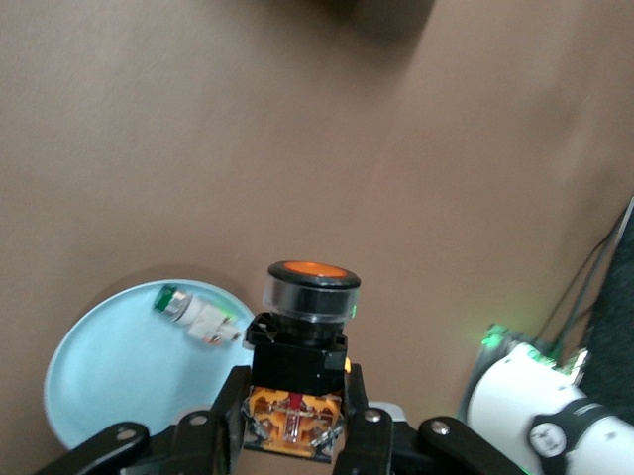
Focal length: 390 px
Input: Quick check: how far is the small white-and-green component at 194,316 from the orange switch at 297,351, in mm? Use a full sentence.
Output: The straight-line distance between the small white-and-green component at 194,316 and the orange switch at 297,351 is 221 millimetres.
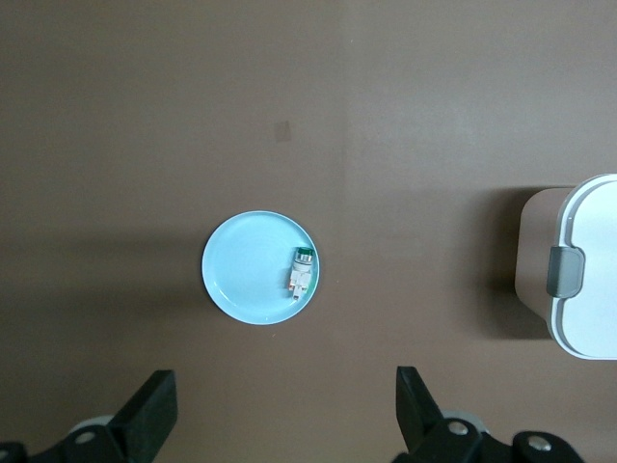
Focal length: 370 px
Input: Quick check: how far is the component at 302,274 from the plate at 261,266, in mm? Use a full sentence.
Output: The straight-line distance between the component at 302,274 and the plate at 261,266 is 73 millimetres.
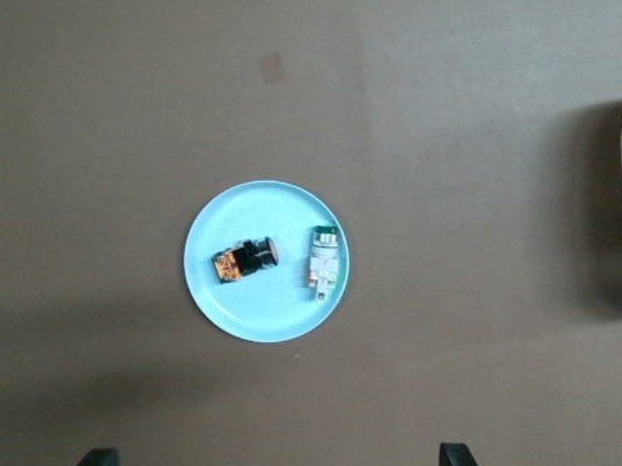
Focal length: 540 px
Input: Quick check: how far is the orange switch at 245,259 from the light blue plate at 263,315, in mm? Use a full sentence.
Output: The straight-line distance between the orange switch at 245,259 and the light blue plate at 263,315 is 76 millimetres.
